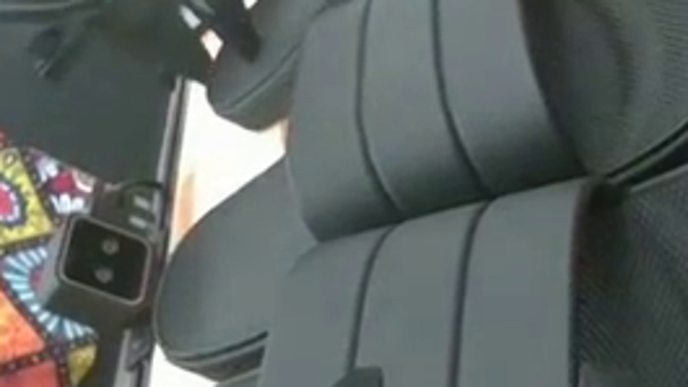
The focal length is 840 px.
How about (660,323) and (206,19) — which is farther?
(206,19)

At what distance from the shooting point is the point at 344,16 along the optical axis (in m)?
0.262

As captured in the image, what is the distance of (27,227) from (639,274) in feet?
8.292

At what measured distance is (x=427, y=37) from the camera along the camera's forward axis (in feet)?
0.741

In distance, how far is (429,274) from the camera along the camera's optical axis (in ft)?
0.575

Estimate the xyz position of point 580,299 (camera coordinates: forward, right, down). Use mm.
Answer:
(156, 45, 20)

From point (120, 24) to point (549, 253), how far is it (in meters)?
0.308

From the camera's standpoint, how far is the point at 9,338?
7.336 feet

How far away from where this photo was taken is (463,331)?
0.161m

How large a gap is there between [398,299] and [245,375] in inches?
4.30

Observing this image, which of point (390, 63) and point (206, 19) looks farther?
point (206, 19)

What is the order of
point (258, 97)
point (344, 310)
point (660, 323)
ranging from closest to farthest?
point (660, 323) → point (344, 310) → point (258, 97)

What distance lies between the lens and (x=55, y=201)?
2.624 metres

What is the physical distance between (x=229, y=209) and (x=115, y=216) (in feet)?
0.466

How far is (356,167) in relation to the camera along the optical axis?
0.230m

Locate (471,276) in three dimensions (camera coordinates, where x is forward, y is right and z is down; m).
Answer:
(0.169, 0.026, 0.017)

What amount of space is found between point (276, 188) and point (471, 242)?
0.496 feet

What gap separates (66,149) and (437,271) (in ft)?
9.116

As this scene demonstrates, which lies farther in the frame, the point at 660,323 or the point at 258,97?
the point at 258,97

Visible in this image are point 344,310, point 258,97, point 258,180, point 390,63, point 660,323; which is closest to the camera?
point 660,323

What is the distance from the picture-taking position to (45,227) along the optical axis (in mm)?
2539

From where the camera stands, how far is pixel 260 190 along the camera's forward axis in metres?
0.325

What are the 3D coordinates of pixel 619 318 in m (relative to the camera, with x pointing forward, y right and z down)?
(0.158, 0.054, 0.024)
